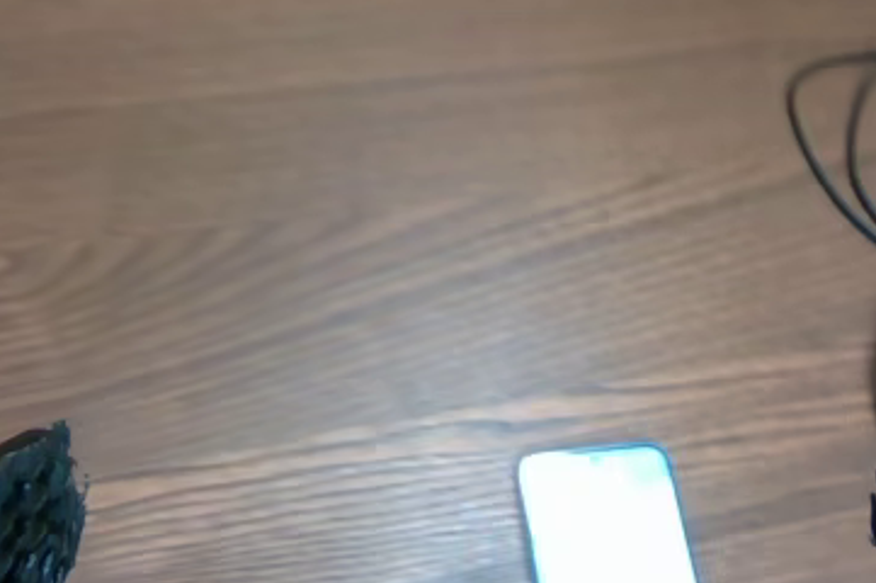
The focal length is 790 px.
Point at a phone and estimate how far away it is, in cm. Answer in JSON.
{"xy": [612, 559], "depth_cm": 36.5}
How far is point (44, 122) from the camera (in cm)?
44.6
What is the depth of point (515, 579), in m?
0.361
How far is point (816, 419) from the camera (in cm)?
42.1
